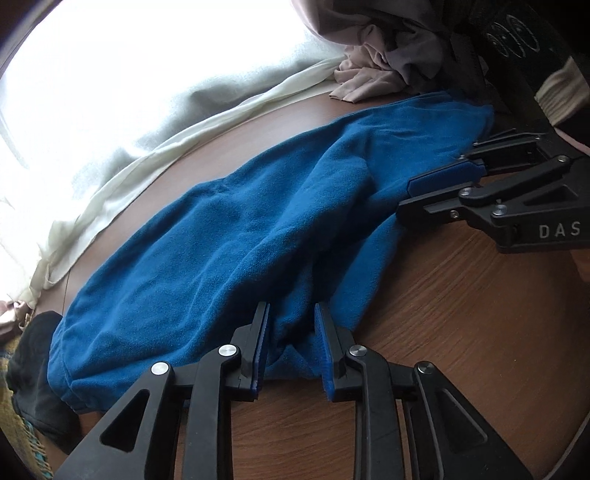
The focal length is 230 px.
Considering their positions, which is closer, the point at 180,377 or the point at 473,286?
the point at 180,377

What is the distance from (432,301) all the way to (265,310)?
10.3cm

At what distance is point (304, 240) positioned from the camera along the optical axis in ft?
0.401

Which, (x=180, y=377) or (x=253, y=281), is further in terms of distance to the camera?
(x=253, y=281)

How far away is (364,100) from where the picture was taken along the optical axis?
28.9cm

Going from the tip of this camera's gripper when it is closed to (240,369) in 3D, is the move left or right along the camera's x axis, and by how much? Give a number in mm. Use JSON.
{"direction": "left", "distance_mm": 18}

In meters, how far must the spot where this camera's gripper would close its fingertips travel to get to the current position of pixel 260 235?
0.055

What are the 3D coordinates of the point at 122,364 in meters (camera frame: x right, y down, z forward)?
(-0.116, 0.078, 0.107)

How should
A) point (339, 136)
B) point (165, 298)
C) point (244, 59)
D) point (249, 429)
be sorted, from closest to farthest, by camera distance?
point (249, 429), point (165, 298), point (339, 136), point (244, 59)

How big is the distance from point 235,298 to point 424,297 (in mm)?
114

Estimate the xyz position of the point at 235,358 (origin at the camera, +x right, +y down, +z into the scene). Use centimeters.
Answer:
(-2.1, 3.8, 7.2)

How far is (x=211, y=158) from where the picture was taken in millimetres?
286

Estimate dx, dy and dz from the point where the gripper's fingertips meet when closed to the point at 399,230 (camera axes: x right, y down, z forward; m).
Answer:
(0.068, -0.048, 0.003)

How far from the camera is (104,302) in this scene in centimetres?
14.7

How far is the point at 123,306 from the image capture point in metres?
0.133

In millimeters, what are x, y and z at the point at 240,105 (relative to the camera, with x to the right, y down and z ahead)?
(-97, -271, 354)

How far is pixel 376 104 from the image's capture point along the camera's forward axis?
0.906 feet

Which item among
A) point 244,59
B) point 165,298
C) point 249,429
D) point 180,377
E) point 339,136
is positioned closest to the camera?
point 180,377

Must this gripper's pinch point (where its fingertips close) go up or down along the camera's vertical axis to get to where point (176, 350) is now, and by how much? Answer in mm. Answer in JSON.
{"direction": "down", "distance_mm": 25}

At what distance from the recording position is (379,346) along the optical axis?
0.117 meters

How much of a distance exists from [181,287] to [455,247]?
0.652ft

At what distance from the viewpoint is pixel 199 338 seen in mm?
107

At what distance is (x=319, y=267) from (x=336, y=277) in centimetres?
1.2

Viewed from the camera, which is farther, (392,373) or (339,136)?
(339,136)

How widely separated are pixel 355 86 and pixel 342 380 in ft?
1.319

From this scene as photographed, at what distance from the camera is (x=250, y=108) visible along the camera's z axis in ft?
1.090

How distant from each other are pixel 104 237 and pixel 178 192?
162 mm
